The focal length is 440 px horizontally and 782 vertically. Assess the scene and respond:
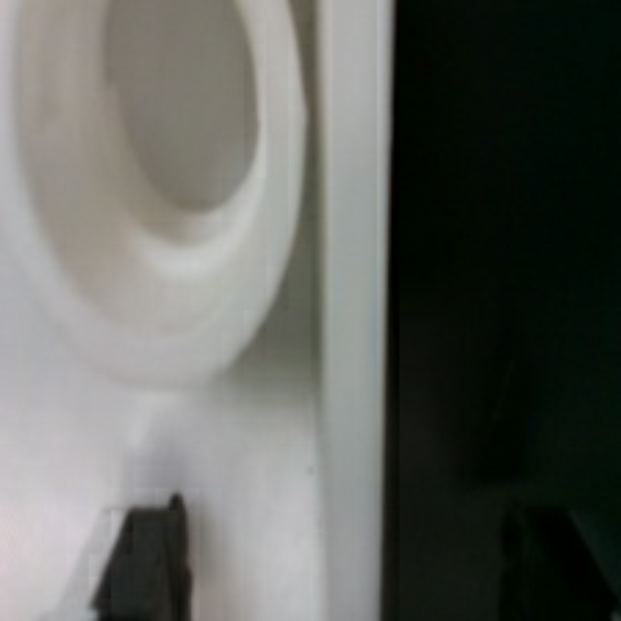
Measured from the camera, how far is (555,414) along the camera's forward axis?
0.088 metres

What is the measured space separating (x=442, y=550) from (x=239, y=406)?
47 millimetres

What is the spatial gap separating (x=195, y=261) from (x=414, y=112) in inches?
1.53

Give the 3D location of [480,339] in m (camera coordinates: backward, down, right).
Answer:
(-0.084, 0.004, 0.032)

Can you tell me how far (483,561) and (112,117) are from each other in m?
0.087

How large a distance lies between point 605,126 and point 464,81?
0.086 ft

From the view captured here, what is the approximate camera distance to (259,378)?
0.081 metres

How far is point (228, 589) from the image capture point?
0.090m

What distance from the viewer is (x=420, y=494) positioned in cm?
9.1

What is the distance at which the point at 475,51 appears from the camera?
7.3 cm

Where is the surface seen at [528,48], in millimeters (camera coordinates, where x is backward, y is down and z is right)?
(-73, -24, 36)

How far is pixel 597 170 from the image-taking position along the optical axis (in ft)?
0.258

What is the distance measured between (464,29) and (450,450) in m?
0.045

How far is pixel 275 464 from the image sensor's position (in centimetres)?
8.4

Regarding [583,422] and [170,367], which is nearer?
[170,367]

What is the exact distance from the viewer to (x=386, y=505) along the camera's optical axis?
9.1cm

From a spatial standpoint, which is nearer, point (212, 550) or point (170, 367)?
point (170, 367)

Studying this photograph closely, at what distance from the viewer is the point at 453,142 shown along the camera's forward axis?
0.249 feet

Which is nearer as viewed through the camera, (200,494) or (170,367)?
(170,367)

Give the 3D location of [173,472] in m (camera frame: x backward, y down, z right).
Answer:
(-0.084, 0.018, -0.027)
